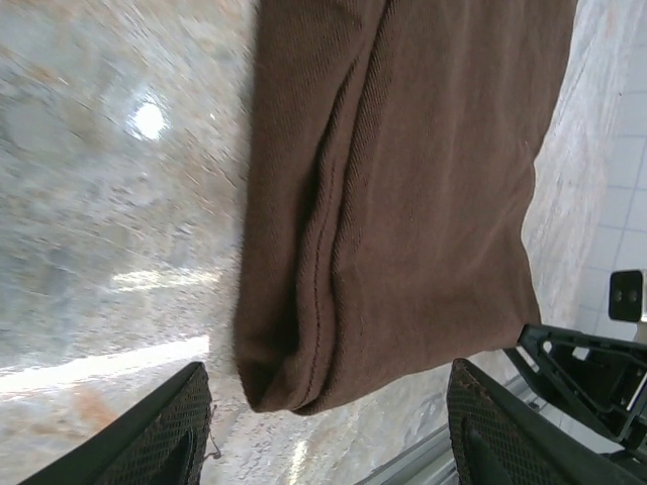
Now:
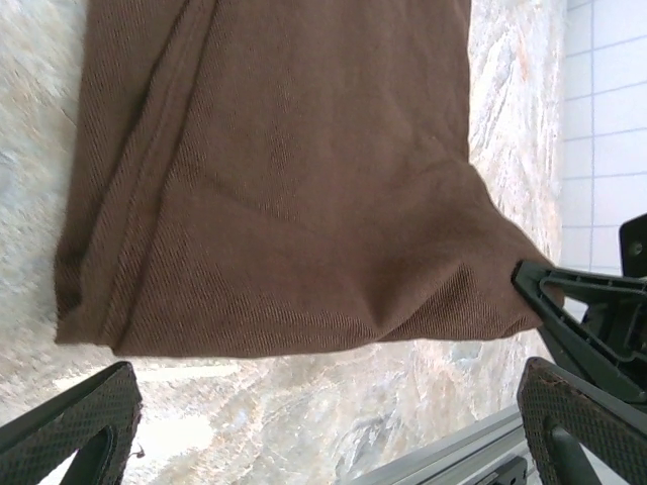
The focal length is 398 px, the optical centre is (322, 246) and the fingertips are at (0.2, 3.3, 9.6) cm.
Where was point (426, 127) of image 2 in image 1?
[523, 134]
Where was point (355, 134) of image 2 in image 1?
[468, 163]
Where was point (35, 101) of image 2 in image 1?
[203, 169]
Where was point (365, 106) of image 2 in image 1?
[480, 133]
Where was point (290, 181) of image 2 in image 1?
[416, 228]
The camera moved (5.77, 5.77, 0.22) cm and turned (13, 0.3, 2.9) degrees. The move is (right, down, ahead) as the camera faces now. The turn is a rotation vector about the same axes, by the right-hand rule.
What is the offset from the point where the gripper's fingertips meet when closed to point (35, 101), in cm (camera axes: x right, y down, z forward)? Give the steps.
Same point in image 1: (203, 169)
Lens distortion: small
Corrected for the turn = (203, 169) rotated by (-13, -0.3, -2.9) degrees = (201, 266)
Disparity in x = 201 - 35 = 166 px
Pixels from centre = 201 - 322 = -121 px
Depth = (focal length · move right - pixels from centre · move ahead) / disparity = (398 · 5.77 - (-121) · 0.22) / 166 = (2296.46 - (-26.62)) / 166 = 2323.08 / 166 = 14.0 cm
Right of the camera = (x - centre x) · depth / focal length = (35 - 322) · 14.0 / 398 = -10.1 cm
Down from the camera = (y - centre y) · depth / focal length = (101 - 246) · 14.0 / 398 = -5.1 cm
Offset = (right, down, depth) - fingertips = (-10.1, -5.1, 14.0) - (0.2, 3.3, 9.6) = (-10.3, -8.4, 4.4) cm
If I closed now, would that point be between the fingertips? no
